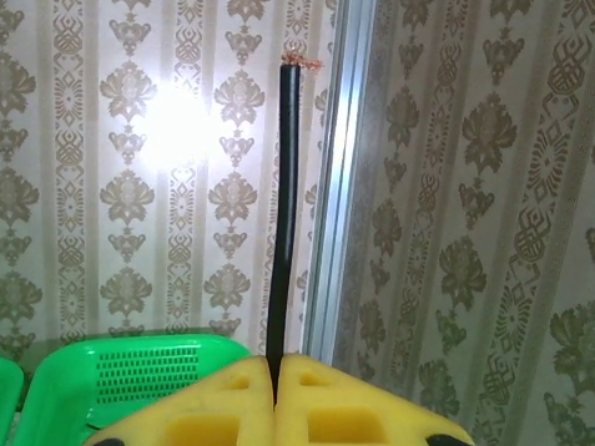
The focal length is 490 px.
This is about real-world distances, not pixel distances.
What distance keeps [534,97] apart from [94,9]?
47.5 cm

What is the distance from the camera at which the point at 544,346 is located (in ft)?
1.305

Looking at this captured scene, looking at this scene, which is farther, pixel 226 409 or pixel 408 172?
pixel 408 172

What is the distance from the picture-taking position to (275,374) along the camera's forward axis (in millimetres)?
84

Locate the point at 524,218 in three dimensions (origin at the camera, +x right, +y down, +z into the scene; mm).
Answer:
(186, -4, 411)

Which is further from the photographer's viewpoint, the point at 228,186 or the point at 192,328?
the point at 192,328

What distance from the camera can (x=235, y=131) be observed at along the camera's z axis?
64.4 centimetres

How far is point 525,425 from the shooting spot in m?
0.416

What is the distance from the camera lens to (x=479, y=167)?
1.503ft

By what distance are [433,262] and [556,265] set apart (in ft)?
0.500

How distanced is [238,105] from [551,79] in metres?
0.376

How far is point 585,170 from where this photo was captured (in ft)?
1.177

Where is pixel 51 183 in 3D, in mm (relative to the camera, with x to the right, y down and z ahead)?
(-305, -48, 582)

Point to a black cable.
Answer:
[282,222]

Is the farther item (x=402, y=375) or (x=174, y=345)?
(x=174, y=345)

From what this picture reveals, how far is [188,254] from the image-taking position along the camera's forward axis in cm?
67.4

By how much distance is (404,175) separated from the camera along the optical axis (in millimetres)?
571

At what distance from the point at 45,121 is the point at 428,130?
1.455 feet
